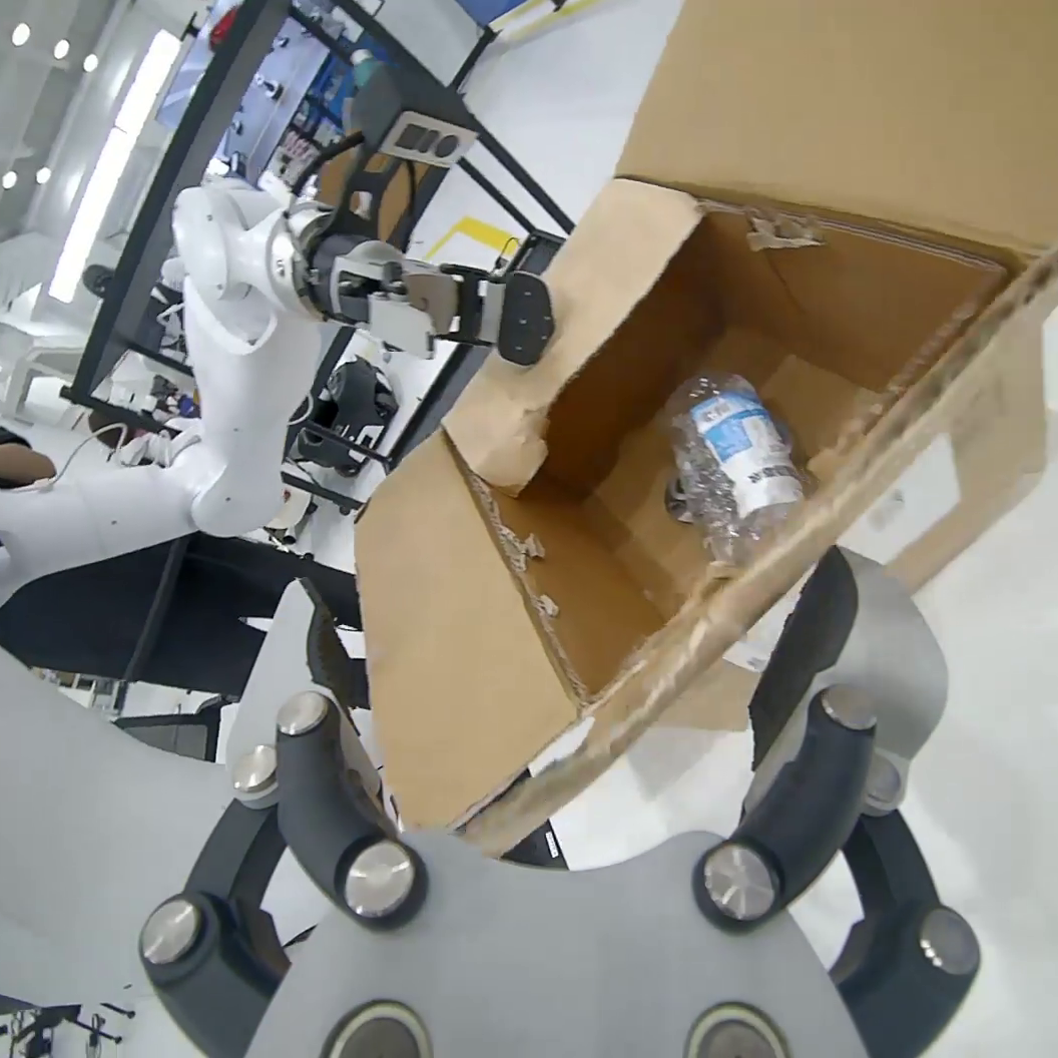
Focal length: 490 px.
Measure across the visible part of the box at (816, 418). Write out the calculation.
Physical span ≈ 32.8 cm
Edges: (558, 255), (985, 525)
Apparent span = √((985 − 558)² + (525 − 255)²) = 505 px
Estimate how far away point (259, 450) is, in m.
0.433
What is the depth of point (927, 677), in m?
0.077
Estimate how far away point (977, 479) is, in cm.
23.6
